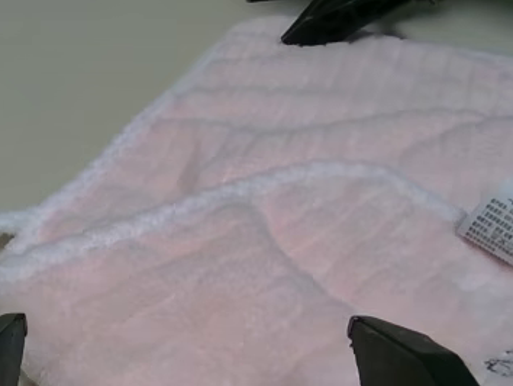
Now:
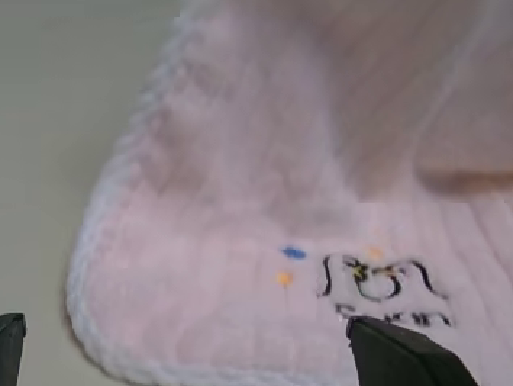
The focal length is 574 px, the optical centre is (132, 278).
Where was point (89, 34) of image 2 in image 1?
out of view
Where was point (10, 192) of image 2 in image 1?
out of view
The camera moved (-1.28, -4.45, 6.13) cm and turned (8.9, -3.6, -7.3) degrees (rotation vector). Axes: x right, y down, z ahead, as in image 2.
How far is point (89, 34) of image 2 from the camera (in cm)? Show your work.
Match in image 1: out of view, so can't triangulate
Depth ≈ 49.7 cm
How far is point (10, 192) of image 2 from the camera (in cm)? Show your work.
Match in image 1: out of view, so can't triangulate
Depth ≈ 29.4 cm
